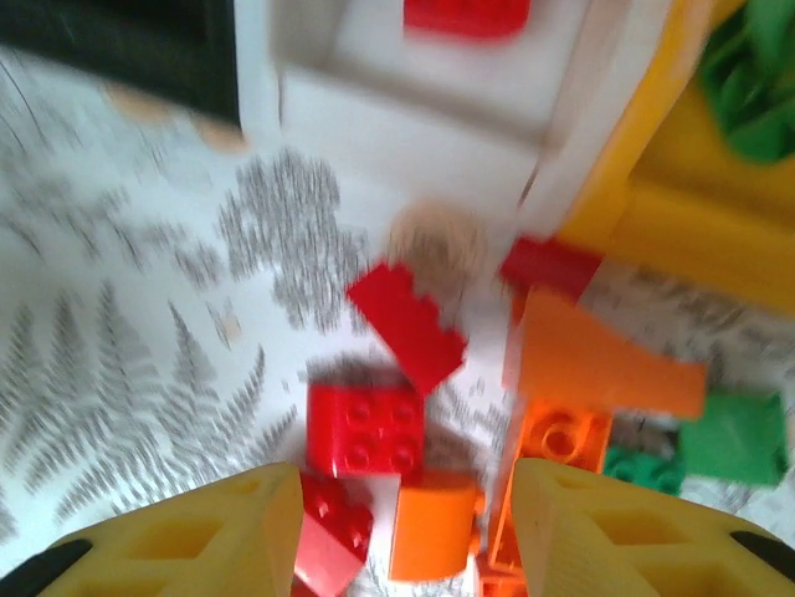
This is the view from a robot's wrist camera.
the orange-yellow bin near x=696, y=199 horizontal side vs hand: right
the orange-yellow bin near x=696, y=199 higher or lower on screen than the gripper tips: higher
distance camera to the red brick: 17.9 centimeters
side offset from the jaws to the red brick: 1.4 centimeters left
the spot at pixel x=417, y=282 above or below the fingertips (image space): above
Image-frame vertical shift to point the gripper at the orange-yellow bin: up
